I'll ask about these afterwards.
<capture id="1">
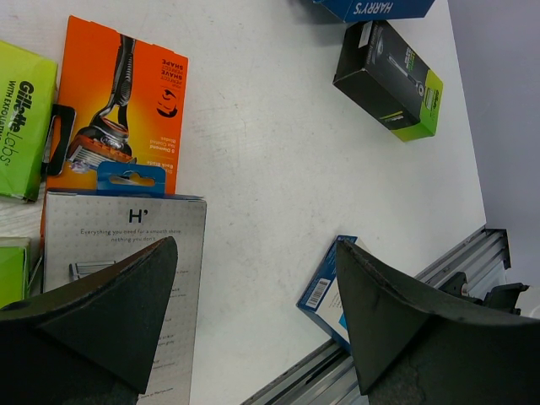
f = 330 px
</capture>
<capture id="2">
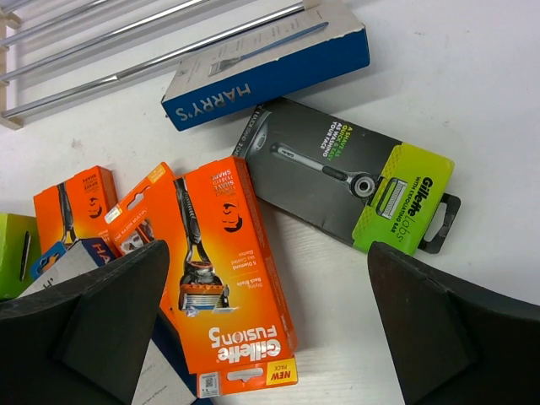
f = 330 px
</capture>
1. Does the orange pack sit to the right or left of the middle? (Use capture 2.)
left
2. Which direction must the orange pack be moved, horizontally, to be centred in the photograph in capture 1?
right
